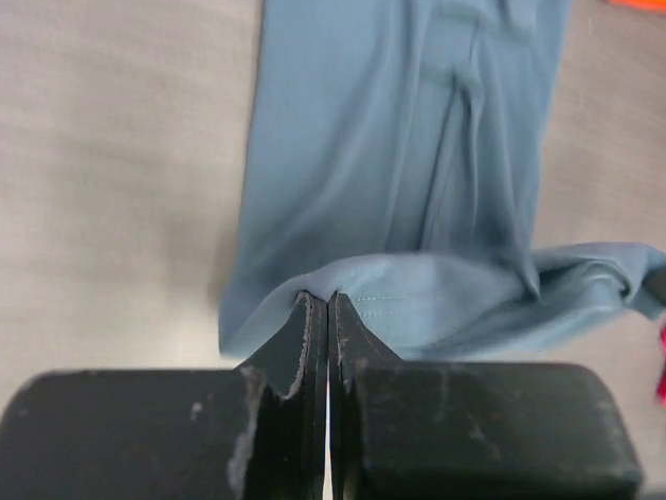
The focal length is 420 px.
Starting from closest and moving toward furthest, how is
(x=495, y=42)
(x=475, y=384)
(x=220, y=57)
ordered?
(x=475, y=384) → (x=220, y=57) → (x=495, y=42)

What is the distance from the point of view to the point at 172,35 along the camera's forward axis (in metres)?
0.23

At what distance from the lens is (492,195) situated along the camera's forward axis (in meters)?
0.32

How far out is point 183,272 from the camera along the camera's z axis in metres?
0.24

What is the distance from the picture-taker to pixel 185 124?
23.8 cm

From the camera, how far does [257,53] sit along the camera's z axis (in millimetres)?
252

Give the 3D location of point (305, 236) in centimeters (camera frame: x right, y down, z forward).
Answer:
(-1.8, -0.9, 27.0)

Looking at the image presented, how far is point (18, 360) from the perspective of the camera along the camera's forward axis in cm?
21.5

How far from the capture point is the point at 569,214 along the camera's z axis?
0.37 m

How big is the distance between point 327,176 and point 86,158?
0.14m

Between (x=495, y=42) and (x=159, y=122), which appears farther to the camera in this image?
(x=495, y=42)

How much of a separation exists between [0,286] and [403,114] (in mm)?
260

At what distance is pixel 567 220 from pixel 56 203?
15.23 inches

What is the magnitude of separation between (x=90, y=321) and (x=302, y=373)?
19.6 cm

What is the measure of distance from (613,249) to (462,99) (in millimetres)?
157

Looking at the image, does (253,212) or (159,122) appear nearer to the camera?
(159,122)

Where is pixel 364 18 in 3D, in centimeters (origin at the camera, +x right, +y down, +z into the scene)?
(2.1, -15.5, 27.6)

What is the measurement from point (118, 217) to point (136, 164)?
3.1 centimetres

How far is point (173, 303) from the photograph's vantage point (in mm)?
243

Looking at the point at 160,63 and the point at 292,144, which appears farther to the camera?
the point at 292,144

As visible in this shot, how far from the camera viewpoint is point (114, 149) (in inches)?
8.85

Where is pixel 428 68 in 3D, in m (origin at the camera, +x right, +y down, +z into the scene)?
(0.069, -0.132, 0.300)

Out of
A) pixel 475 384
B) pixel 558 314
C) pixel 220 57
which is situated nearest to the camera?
pixel 475 384
